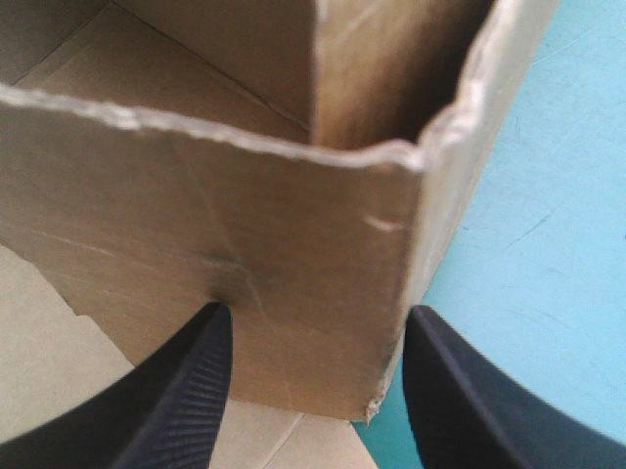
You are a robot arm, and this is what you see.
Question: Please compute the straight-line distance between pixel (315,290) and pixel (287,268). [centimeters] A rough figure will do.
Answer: 1 centimeter

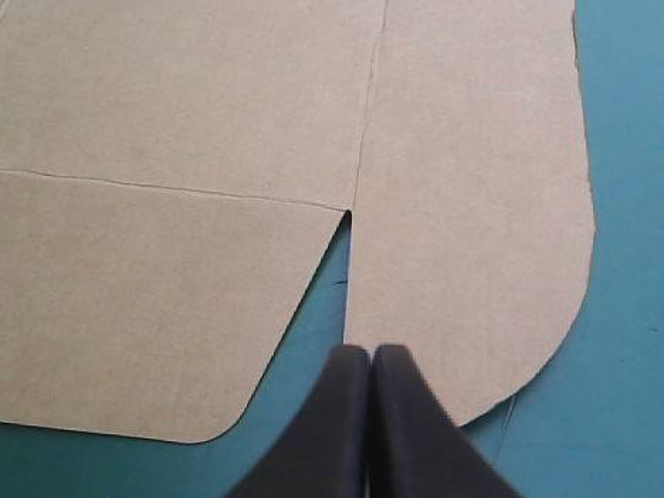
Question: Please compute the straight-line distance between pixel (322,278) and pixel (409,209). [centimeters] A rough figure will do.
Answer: 5 centimeters

